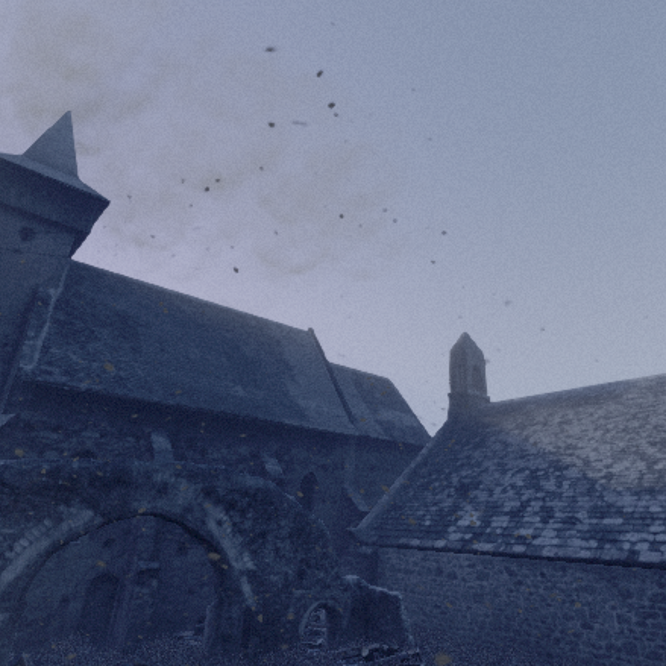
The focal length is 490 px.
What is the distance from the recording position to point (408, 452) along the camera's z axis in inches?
1005

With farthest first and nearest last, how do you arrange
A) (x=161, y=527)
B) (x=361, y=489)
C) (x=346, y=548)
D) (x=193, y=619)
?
(x=361, y=489) → (x=346, y=548) → (x=193, y=619) → (x=161, y=527)

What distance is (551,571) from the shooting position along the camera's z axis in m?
13.6

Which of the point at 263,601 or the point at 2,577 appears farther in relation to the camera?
the point at 263,601

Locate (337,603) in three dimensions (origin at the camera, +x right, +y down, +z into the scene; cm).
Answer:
(24, 802, 1510)

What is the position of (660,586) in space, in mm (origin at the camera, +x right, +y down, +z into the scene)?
(7950, 6110, 11384)

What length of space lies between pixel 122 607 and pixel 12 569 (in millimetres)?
5025

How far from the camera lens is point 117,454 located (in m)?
16.9

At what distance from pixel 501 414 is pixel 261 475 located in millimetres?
11109

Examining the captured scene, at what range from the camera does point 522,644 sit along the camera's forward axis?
45.2 feet

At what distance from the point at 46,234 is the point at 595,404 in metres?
22.5

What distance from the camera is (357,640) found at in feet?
49.5

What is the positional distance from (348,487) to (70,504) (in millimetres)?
12315

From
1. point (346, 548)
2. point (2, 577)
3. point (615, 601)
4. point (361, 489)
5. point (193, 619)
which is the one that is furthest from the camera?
point (361, 489)

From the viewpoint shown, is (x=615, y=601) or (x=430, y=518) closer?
(x=615, y=601)

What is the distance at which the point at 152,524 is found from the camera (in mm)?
15912

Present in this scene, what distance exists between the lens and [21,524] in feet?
38.3

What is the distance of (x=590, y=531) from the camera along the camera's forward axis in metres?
13.4

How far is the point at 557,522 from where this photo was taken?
14.4m

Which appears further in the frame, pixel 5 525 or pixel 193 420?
pixel 193 420

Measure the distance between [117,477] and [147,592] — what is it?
4607 millimetres

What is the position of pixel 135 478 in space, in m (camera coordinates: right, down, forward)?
(-4.85, 3.61, 13.01)

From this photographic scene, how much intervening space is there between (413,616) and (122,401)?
1229 centimetres
